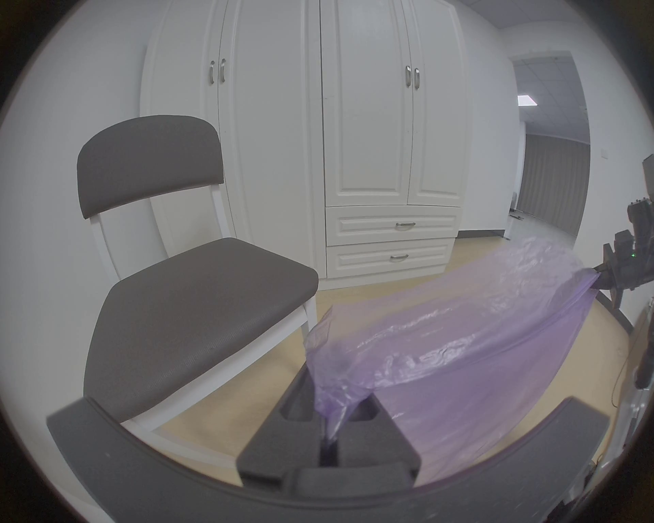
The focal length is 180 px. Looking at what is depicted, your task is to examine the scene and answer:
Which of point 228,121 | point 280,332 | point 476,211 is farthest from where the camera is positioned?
point 476,211

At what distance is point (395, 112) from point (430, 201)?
454 mm

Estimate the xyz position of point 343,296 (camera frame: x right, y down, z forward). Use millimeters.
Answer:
(85, 177, 902)

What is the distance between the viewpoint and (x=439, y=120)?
0.595 m

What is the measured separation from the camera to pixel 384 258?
35.58 inches

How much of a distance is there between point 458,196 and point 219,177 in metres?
1.097

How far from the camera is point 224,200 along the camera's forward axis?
2.098 feet

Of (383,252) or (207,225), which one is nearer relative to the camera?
(207,225)

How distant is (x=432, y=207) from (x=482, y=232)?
4.942 feet

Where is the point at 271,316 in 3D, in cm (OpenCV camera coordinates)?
(-7.1, 6.9, 21.5)

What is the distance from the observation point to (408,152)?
661 mm

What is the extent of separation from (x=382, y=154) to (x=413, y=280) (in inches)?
28.48

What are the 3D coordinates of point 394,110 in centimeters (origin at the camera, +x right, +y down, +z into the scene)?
(28.3, -63.3, 56.6)

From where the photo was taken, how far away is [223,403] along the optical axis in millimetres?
414

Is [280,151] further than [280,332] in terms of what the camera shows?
Yes

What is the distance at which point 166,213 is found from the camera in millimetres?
602

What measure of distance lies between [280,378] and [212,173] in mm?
658

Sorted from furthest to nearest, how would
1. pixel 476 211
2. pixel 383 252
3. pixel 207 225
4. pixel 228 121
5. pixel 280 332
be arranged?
pixel 476 211 → pixel 383 252 → pixel 207 225 → pixel 228 121 → pixel 280 332

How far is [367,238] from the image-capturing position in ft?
2.717

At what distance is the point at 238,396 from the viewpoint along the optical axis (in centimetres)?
44.3

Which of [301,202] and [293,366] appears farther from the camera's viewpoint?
[301,202]

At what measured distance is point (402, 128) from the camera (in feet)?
1.995

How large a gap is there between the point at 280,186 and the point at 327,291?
573 mm
